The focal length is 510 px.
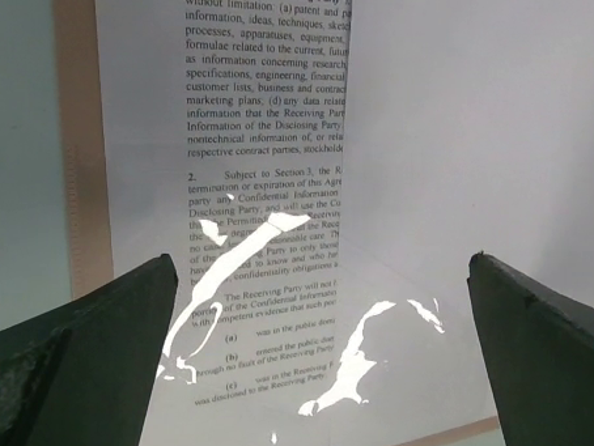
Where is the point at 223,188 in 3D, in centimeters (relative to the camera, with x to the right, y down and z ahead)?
(-2.4, -1.1, 16.9)

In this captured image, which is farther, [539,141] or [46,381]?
[539,141]

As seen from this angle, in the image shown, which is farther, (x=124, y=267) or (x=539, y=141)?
(x=539, y=141)

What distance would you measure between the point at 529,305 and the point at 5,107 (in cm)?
14.0

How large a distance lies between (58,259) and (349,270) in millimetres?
101

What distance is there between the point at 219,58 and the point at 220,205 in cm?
4.7

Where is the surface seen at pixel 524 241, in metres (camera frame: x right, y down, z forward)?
(0.104, 0.008, 0.229)

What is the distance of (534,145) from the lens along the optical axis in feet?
0.694

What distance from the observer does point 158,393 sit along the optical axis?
0.186 metres

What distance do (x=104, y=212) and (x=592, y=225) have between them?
0.725ft

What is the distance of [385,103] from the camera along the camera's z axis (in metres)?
0.179

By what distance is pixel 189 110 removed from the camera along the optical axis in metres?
0.156

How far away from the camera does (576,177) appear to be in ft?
0.746

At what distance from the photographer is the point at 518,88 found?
198 millimetres

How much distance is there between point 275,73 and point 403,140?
0.056m

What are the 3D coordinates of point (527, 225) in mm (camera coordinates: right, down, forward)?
(105, 1, 226)

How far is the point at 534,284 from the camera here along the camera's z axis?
0.116 m

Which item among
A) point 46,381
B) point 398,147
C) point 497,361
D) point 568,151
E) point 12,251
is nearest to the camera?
point 46,381

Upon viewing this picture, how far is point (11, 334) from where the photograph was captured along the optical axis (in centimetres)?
9.4

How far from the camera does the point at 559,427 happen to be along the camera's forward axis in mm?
93

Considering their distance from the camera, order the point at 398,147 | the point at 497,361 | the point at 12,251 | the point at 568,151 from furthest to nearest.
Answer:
the point at 568,151, the point at 398,147, the point at 12,251, the point at 497,361
